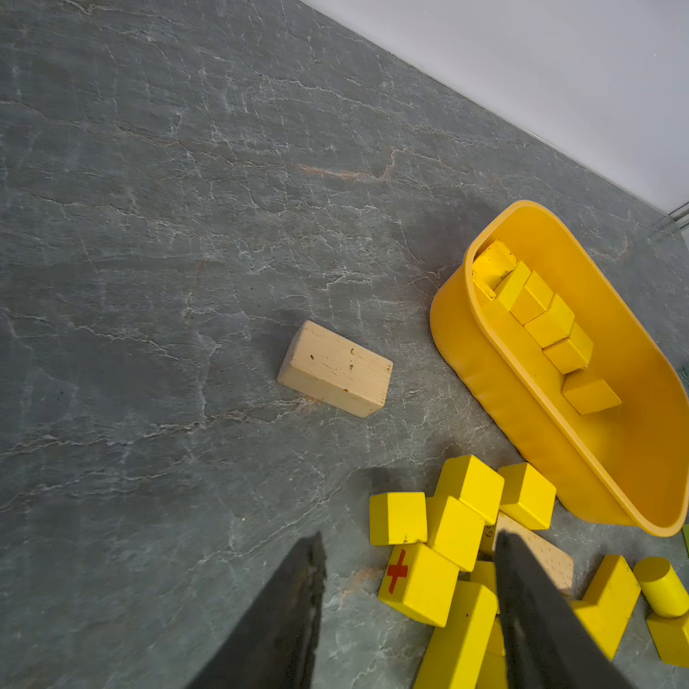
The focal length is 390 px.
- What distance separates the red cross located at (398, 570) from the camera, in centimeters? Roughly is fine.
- About 21 cm
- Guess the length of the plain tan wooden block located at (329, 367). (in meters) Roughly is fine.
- About 0.06 m
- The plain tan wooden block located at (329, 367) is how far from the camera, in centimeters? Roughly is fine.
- About 22 cm
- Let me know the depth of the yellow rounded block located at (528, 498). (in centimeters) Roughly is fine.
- About 26 cm
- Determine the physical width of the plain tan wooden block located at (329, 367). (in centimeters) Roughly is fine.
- About 4 cm
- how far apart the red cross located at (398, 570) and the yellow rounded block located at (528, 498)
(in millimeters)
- About 100 mm
